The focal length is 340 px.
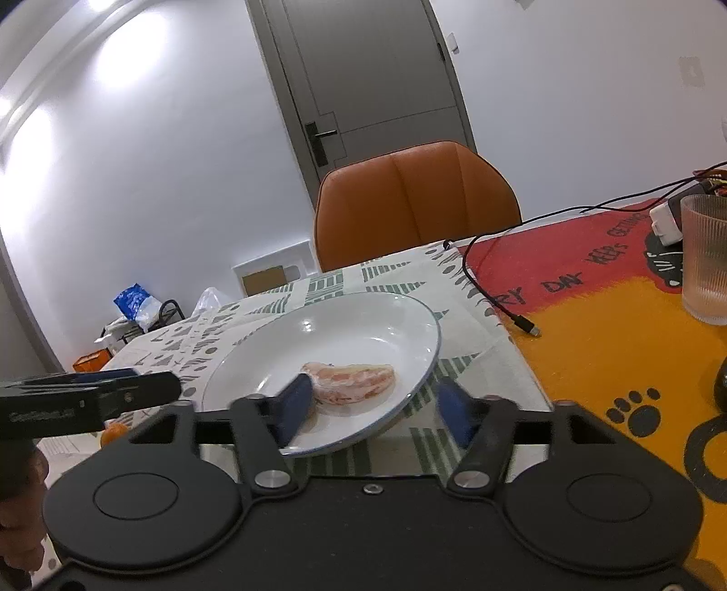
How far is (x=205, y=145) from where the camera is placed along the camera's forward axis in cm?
149.2

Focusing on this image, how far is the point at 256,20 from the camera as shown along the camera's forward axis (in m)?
1.226

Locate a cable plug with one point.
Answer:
[527, 325]

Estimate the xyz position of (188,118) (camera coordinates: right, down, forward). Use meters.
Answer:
(-0.985, -0.962, 1.417)

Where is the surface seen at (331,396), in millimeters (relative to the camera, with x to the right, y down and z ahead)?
(-33, 74, 251)

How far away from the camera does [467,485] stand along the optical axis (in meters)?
0.054

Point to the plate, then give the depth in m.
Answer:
(355, 318), 0.335 m

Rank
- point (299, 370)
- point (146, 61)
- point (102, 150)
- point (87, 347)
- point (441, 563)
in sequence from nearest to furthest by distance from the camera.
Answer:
point (441, 563)
point (299, 370)
point (146, 61)
point (102, 150)
point (87, 347)

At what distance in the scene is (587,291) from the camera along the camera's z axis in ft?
0.999

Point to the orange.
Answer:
(112, 434)

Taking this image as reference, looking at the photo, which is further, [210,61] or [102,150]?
[102,150]

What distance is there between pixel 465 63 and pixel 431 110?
31.5cm

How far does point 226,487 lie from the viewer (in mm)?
50

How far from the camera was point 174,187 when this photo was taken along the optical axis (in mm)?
1563

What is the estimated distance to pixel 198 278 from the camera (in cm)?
178.6

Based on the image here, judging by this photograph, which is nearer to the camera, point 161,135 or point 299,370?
point 299,370

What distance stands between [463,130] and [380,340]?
1.591m

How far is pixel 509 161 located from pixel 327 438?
54.66 inches

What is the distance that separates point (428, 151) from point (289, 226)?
1089 millimetres

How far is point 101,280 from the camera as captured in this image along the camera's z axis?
5.661 feet
